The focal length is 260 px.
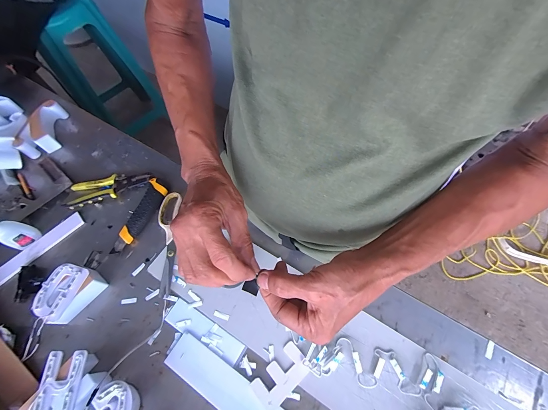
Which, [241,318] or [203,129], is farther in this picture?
[241,318]

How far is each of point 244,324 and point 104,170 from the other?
1.429 ft

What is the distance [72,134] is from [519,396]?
0.959m

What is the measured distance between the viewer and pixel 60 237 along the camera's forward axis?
0.494 meters

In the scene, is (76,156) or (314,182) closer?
(314,182)

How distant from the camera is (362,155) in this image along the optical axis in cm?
24.1

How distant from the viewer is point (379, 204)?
0.841 feet

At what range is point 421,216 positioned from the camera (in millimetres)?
281

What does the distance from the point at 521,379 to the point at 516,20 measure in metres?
0.463

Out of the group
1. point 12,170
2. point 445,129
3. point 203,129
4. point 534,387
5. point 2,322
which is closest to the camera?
point 445,129

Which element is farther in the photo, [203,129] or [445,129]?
[203,129]

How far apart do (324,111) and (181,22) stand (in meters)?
0.231

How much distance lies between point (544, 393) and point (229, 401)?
427 millimetres

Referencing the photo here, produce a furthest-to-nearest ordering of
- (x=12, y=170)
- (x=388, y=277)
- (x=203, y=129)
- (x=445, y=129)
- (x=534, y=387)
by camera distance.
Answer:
(x=12, y=170)
(x=534, y=387)
(x=203, y=129)
(x=388, y=277)
(x=445, y=129)

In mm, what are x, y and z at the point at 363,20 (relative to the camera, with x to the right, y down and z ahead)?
(56, -115, 163)

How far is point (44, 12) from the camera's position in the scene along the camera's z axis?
974mm

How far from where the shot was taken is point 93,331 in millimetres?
422

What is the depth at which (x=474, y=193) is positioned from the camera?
27.1 cm

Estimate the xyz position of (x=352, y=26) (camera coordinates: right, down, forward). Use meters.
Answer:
(0.051, -0.116, 0.170)

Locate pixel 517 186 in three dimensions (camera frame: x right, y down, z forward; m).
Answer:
(0.237, -0.018, 0.255)

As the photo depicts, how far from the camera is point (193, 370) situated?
384 mm

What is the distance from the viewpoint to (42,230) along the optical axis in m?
0.503

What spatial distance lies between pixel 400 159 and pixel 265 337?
1.040 feet
